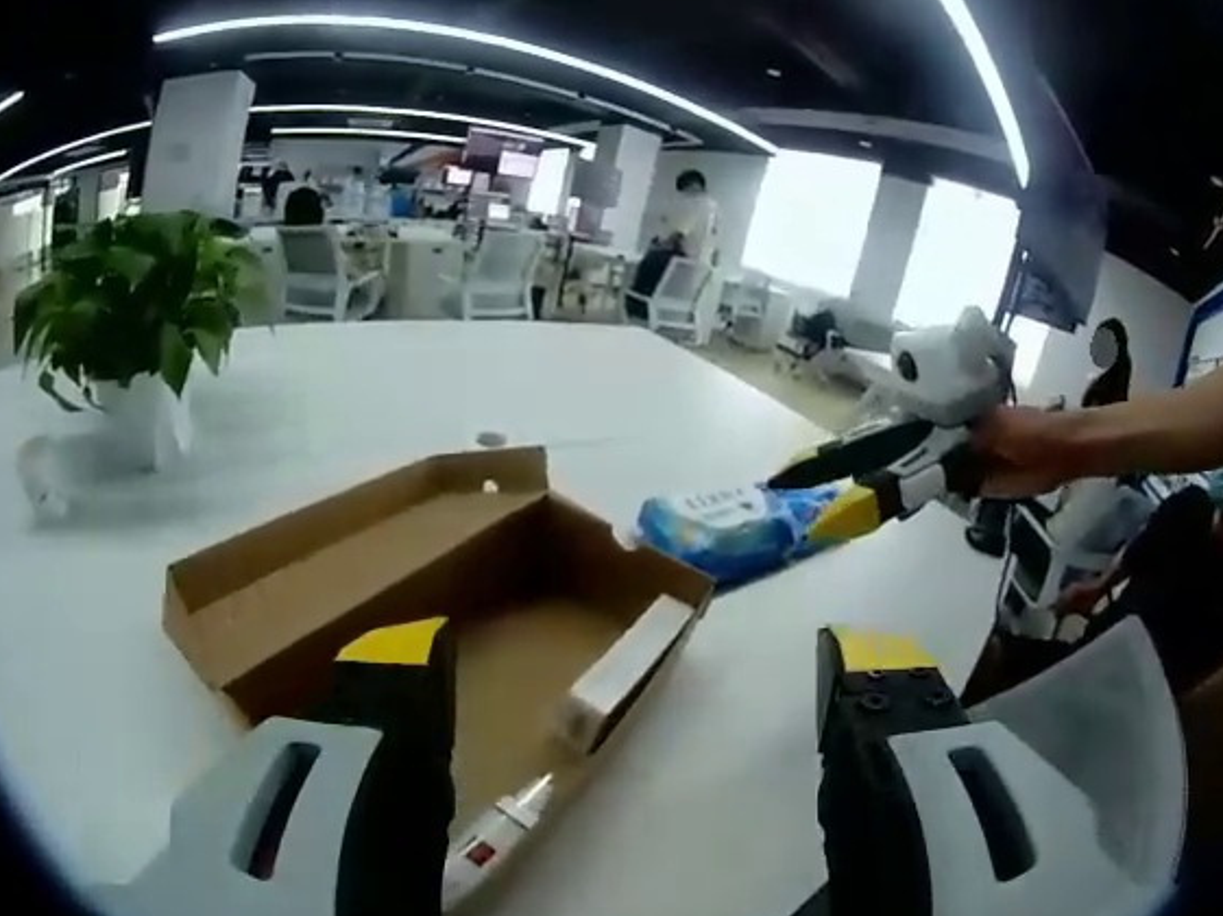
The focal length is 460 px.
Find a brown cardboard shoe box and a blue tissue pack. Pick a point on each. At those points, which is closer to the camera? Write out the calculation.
Brown cardboard shoe box: pixel (463, 539), depth ≈ 29.6 cm
Blue tissue pack: pixel (744, 531), depth ≈ 42.4 cm
Comparison: 29.6 < 42.4
Closer: brown cardboard shoe box
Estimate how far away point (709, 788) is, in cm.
24.1
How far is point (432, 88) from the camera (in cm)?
438.4
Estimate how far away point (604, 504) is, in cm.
52.0
